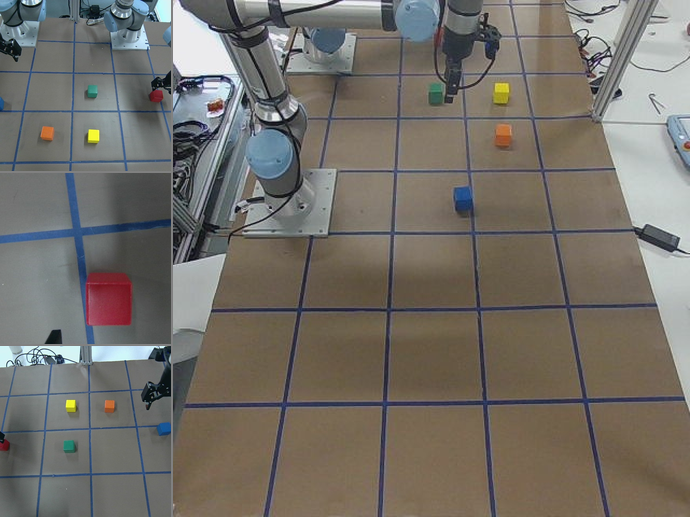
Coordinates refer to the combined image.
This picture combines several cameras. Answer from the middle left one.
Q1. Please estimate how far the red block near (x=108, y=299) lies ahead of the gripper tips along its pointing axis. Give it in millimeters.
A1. 20

